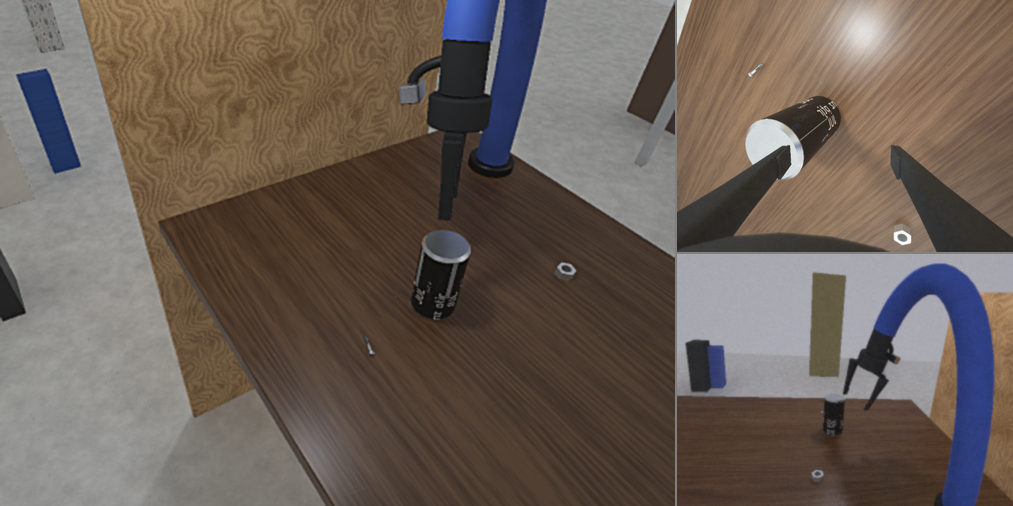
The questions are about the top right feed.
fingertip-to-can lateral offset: 4.4 cm left.
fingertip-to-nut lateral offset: 9.1 cm right.
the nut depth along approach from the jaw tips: 12.4 cm.
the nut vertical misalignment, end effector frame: 19.7 cm down.
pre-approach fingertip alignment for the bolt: 14.6 cm left, 7.5 cm up.
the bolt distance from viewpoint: 29.5 cm.
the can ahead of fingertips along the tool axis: 2.2 cm.
